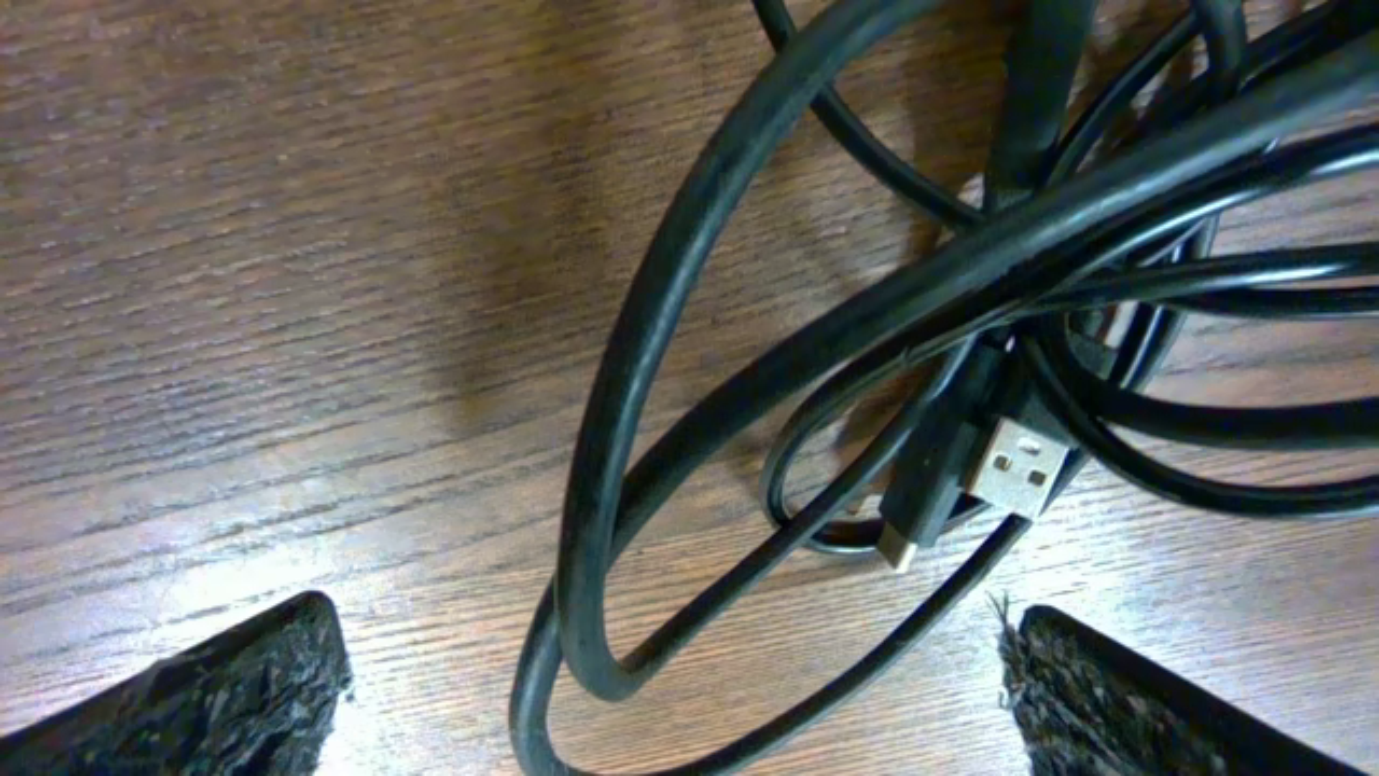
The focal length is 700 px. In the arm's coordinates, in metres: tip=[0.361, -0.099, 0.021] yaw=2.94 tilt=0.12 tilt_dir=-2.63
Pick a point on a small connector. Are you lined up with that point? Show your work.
Small connector: pixel (1013, 475)
Going straight down, the gripper lands at: (670, 516)
Offset right in the picture ≈ 0.054 m
Offset up in the picture ≈ 0.013 m
Picture right, in the arm's axes = (cos(yaw), sin(yaw)) = (cos(2.94), sin(2.94)) = (-0.980, 0.200)
Picture up, in the arm's axes = (-sin(yaw), cos(yaw)) = (-0.200, -0.980)
Move = offset right × picture right + offset up × picture up = 0.054 × (-0.980, 0.200) + 0.013 × (-0.200, -0.980) = (-0.056, -0.002) m
Target = tip + move = (0.361, -0.099) + (-0.056, -0.002) = (0.305, -0.101) m
Length of the move = √((-0.056)² + (-0.002)²) = 0.056 m
Lined up (within 0.02 m)? 0.056 ≥ 0.02, so no
